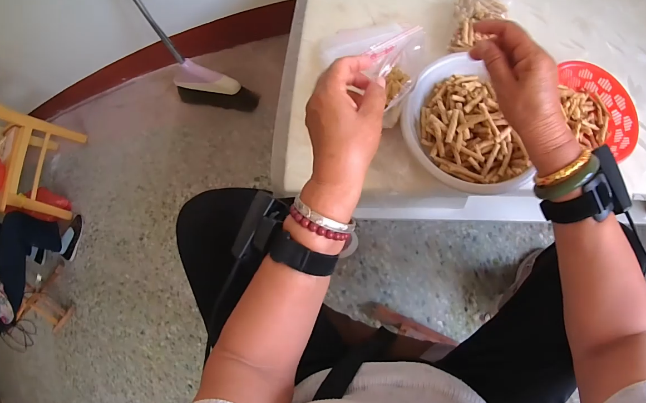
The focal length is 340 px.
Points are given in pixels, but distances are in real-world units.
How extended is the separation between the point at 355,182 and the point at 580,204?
200 mm

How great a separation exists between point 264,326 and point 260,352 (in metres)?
0.026

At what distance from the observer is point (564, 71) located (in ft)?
1.284

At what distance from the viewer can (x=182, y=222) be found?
0.478m

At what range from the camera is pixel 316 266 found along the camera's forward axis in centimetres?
30.2

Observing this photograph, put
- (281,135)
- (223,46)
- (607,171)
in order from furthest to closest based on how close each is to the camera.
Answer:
(223,46)
(281,135)
(607,171)

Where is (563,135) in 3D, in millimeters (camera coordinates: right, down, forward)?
(206, -62, 240)

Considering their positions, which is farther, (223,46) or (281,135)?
(223,46)

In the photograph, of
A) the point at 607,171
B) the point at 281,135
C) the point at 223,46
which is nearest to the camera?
the point at 607,171

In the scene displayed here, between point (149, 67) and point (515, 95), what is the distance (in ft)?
5.051

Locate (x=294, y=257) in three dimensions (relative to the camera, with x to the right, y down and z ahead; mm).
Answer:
(-25, 48, 291)

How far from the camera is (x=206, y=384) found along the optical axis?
26.0 centimetres

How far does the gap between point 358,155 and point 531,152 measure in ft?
0.500

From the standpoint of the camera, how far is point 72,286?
51.46 inches

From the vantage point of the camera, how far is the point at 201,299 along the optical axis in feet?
1.511

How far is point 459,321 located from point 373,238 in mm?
320

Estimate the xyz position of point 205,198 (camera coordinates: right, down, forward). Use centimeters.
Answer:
(-17.5, -0.6, 48.9)

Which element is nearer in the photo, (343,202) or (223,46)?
(343,202)

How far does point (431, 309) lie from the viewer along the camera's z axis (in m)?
0.822

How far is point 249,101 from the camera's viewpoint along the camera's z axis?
108.5 centimetres

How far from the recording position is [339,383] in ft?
1.109

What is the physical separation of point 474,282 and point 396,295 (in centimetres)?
20.9
